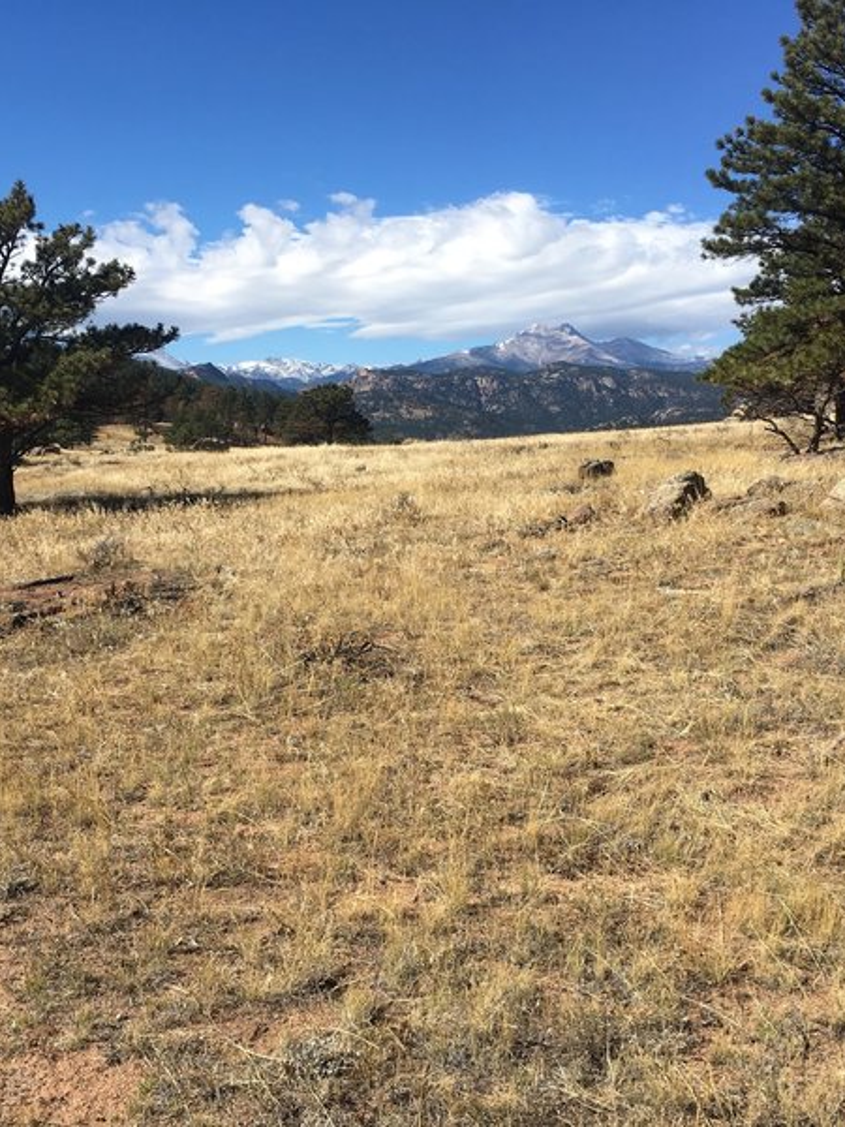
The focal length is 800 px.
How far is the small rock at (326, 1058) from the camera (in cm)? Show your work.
Edge pixels: (285, 1061), (358, 1054)
True size ≈ 32.9 cm
Apparent size = √((358 − 285)² + (1061 − 1054)²) = 73 px
Depth = focal length × true size / apparent size = 800 × 32.9 / 73 = 360.5 cm
